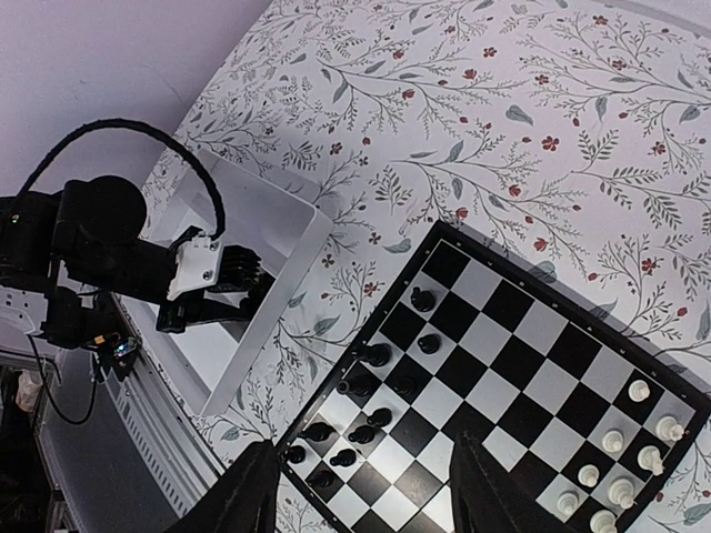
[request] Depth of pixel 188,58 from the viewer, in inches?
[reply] 24.6 in.
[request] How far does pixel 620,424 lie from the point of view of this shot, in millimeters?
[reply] 211 mm.
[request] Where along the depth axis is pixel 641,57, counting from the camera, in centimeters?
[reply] 27.8 cm.
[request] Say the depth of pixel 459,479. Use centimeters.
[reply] 8.8 cm.
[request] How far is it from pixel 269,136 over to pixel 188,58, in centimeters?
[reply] 34.3 cm.
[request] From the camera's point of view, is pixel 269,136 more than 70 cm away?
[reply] Nope.
